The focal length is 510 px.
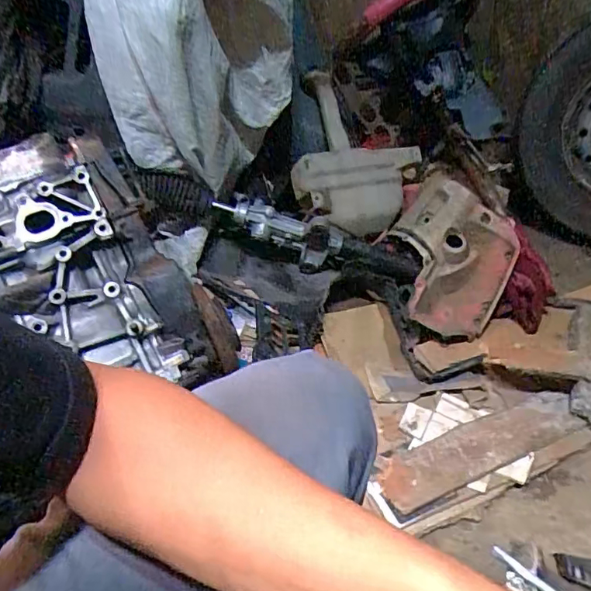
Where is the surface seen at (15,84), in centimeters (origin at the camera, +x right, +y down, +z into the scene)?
(-50.3, -37.9, 91.7)

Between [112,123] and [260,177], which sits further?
[260,177]

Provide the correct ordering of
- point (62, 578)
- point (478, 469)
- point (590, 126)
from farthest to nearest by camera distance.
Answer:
1. point (590, 126)
2. point (478, 469)
3. point (62, 578)

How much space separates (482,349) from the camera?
98.1 centimetres

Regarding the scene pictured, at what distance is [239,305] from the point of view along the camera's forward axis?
1.016m

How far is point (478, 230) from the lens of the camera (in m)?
1.005

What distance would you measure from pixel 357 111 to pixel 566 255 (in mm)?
619

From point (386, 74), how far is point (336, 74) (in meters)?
0.169

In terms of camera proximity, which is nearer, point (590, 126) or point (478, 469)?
point (478, 469)

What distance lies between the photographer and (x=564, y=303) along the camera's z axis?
1060mm

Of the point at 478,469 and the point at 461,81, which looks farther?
the point at 461,81

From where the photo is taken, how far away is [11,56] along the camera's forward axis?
0.899 m

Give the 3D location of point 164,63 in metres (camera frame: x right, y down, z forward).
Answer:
(-0.203, -0.359, 0.792)

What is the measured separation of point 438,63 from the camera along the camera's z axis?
100.8cm

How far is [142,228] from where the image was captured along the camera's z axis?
0.752 meters

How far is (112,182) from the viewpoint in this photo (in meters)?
0.759

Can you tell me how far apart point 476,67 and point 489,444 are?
73.8 cm

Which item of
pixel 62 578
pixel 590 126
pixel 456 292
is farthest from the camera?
pixel 590 126

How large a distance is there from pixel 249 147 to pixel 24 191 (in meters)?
0.483

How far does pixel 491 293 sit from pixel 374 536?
34.63 inches

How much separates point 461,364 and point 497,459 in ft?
0.651

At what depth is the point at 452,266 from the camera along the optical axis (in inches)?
40.25

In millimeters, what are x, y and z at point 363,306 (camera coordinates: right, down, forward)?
(139, 23, 1042)
